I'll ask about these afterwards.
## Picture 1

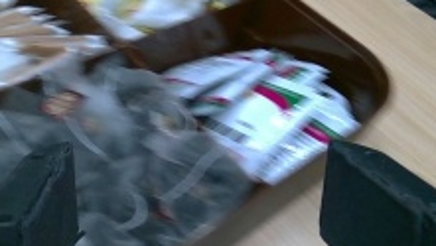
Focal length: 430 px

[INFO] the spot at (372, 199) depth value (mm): 84
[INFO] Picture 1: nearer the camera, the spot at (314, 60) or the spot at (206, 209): spot at (206, 209)
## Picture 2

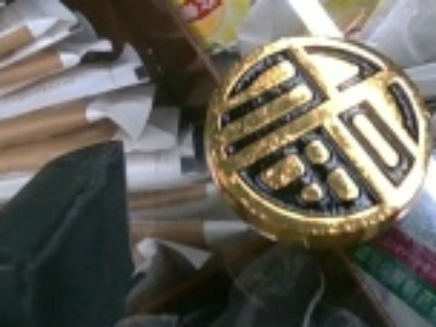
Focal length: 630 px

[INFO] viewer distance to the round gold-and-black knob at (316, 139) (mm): 89
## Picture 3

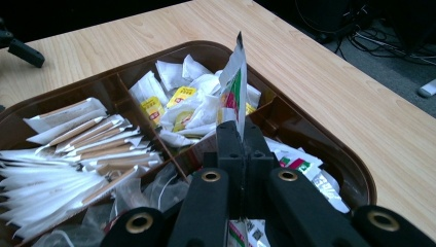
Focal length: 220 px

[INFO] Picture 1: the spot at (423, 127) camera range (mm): 347
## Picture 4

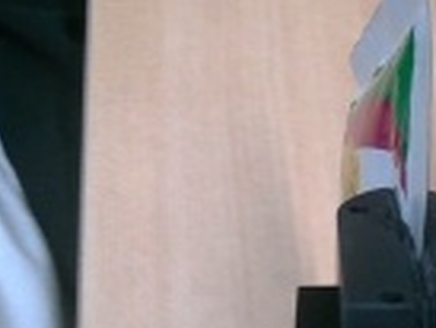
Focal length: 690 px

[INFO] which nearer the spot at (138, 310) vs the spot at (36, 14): spot at (138, 310)
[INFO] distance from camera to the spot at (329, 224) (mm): 175
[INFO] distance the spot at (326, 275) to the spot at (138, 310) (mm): 46
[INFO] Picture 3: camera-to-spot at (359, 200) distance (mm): 183
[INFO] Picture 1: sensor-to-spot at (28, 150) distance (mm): 195
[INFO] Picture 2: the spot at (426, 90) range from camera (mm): 131
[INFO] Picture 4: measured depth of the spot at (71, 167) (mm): 229
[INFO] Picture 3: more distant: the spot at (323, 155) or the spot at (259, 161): spot at (323, 155)
